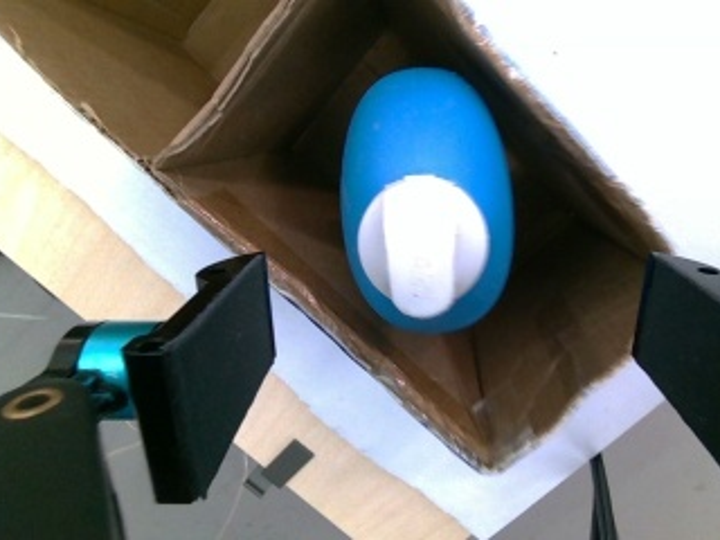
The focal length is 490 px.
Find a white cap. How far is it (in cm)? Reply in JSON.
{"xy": [424, 228], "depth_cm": 11.7}
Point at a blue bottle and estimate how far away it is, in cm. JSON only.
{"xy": [426, 181], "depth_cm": 12.3}
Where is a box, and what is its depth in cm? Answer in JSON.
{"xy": [178, 102], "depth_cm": 21.0}
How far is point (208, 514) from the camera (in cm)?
110.2
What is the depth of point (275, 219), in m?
0.192
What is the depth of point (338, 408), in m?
0.349
